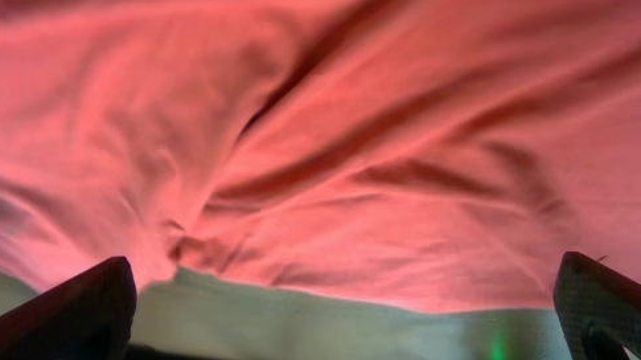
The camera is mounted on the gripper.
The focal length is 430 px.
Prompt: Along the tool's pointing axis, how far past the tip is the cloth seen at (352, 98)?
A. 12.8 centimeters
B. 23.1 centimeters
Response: A.

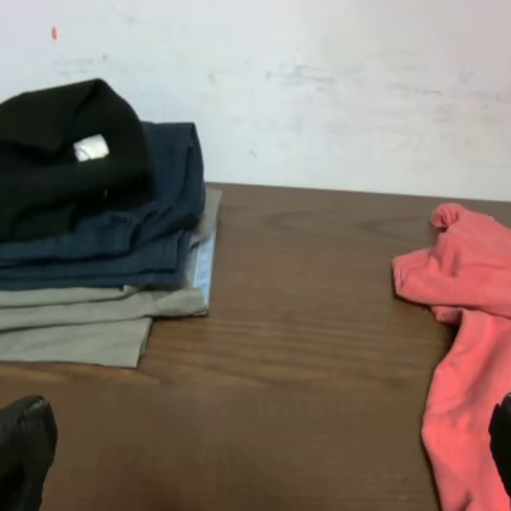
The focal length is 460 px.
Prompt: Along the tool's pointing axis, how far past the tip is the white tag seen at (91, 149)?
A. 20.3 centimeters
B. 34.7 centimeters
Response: B.

